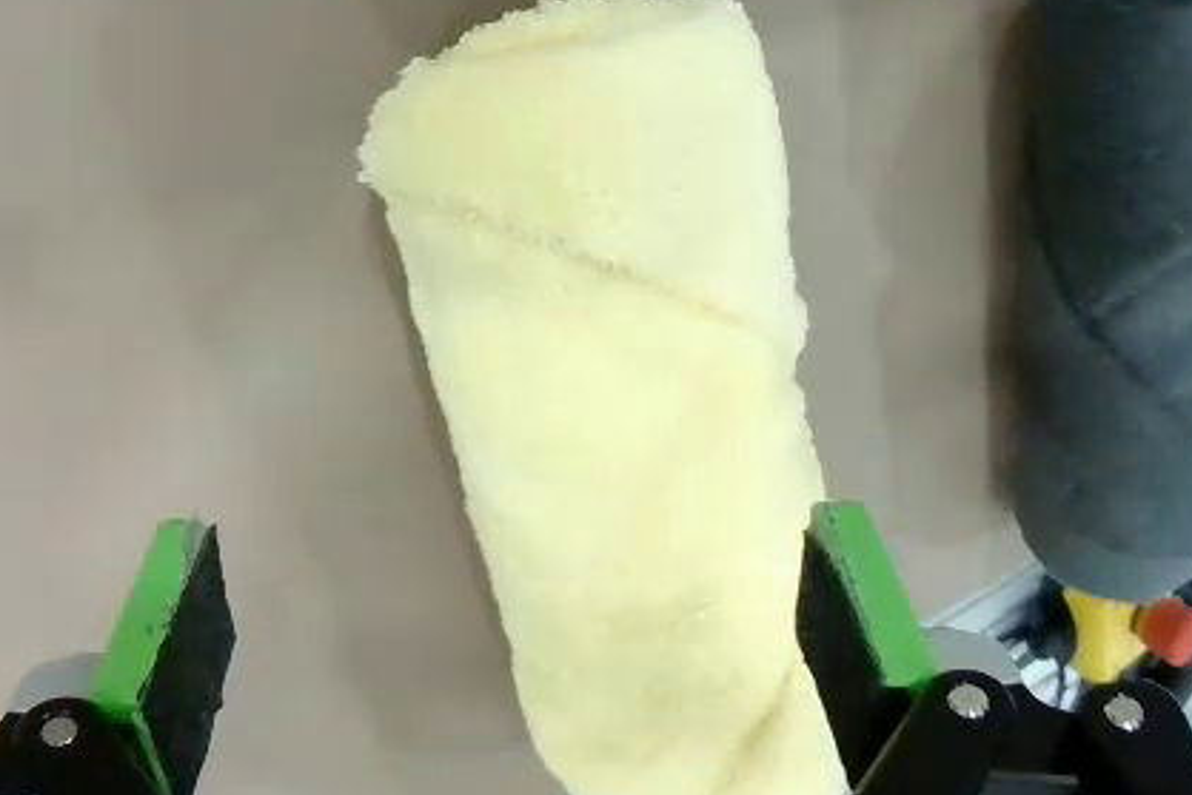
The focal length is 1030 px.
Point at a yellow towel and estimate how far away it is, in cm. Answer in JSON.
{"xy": [600, 377], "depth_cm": 18.6}
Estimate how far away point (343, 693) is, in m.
0.256
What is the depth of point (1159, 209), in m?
0.232
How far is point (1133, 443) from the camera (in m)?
0.258
